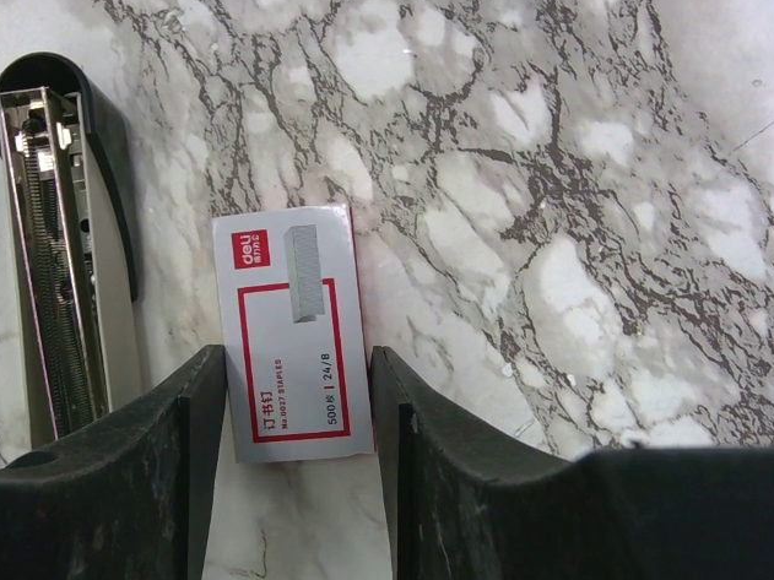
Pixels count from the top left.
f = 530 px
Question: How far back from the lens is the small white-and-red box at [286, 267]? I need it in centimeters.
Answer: Somewhere near 14.8 cm.

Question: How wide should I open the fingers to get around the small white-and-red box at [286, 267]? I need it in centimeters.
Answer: 3.8 cm, roughly.

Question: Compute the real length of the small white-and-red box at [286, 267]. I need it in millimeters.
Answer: About 70 mm, I think.

